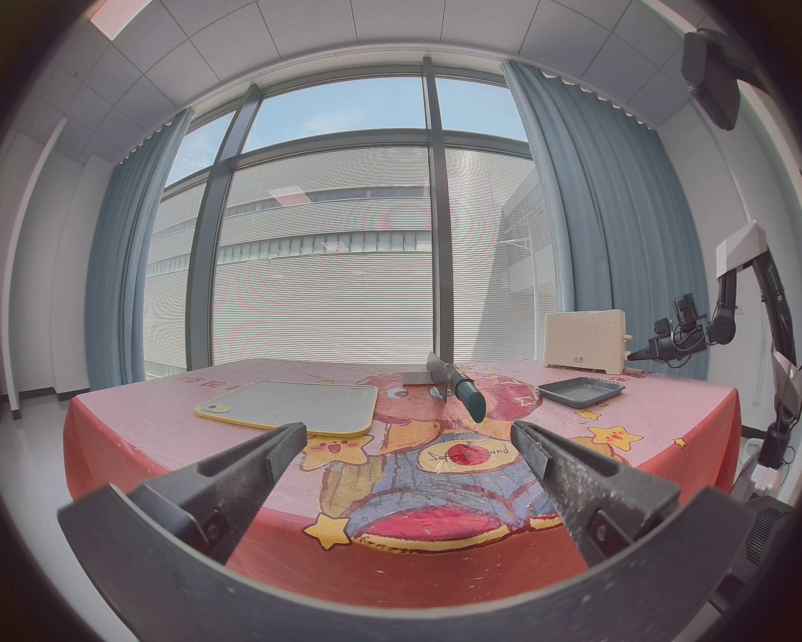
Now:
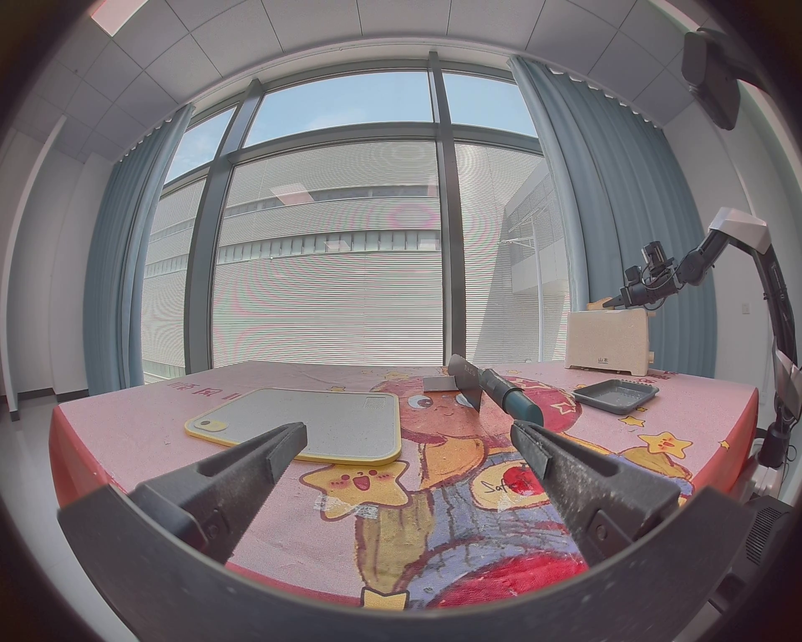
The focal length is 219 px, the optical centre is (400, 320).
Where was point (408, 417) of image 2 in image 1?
[383, 404]
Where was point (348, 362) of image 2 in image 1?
[343, 359]
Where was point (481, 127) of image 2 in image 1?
[474, 131]
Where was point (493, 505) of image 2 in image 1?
[431, 469]
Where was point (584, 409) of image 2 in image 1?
[545, 402]
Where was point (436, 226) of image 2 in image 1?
[430, 227]
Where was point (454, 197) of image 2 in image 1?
[443, 200]
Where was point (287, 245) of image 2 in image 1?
[285, 246]
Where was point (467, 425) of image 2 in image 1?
[431, 411]
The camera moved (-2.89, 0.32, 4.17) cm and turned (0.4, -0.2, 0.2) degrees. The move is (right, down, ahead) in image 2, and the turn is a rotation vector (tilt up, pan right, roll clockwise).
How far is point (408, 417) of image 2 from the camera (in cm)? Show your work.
Same point in image 1: (383, 404)
Lens distortion: small
With the camera's turn undone = (383, 404) rotated by (-0.4, 0.2, -0.2) degrees = (384, 406)
Parallax in x = 384 − 408 = -24 px
Pixels from centre = 384 − 400 = -16 px
Depth = (focal length × move right − pixels from centre × move ahead) ÷ parallax = (219 × (-2.89) − (-16) × 4.17) ÷ (-24) = (-632.91 − (-66.72)) ÷ (-24) = -566.19 ÷ (-24) = 23.6 cm
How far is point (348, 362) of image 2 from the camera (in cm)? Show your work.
Same point in image 1: (343, 359)
Lens distortion: small
With the camera's turn undone = (343, 359) rotated by (-0.4, 0.2, -0.2) degrees = (344, 361)
Parallax in x = 344 − 348 = -4 px, too small to triangulate
Depth by eye ≈ 92.6 cm
